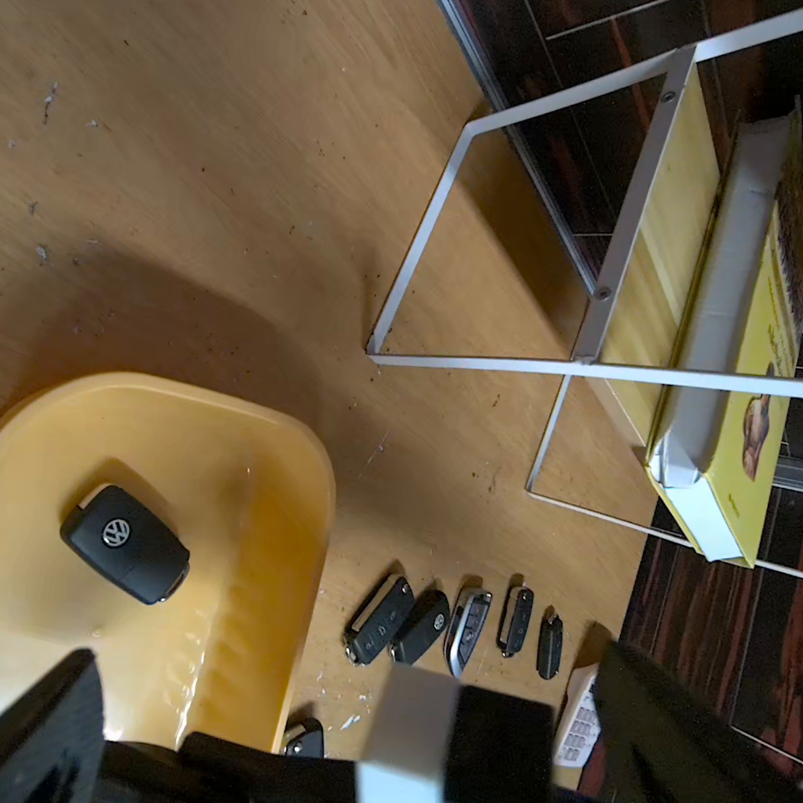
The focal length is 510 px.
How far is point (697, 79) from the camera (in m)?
0.306
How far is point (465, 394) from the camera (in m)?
0.474
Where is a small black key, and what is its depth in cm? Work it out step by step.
Location: (124, 541)
Endpoints: (81, 505), (178, 586)
Span in pixels = √((178 − 81)² + (586 − 505)²) = 126 px
True span ≈ 6.7 cm
Distance from the camera = focal length × true span ÷ span in pixels = 510 × 6.7 ÷ 126 = 27.1 cm
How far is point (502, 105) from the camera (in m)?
0.457
